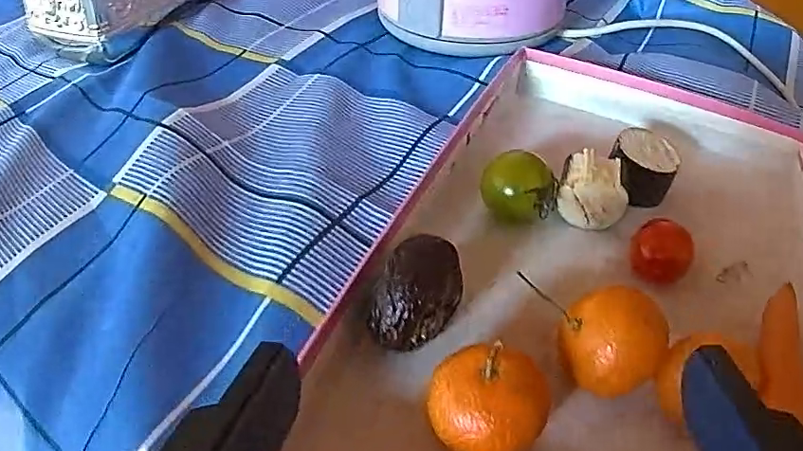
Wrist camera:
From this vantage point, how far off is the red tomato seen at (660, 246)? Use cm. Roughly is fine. About 24 centimeters from the camera.
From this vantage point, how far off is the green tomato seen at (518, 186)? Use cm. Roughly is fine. About 25 centimeters from the camera.
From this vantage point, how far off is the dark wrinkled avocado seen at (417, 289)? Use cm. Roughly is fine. About 19 centimeters from the camera.
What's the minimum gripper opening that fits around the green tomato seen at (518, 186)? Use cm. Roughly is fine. Something like 3 centimeters.
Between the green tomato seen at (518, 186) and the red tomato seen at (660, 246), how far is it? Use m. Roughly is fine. I get 0.07 meters.
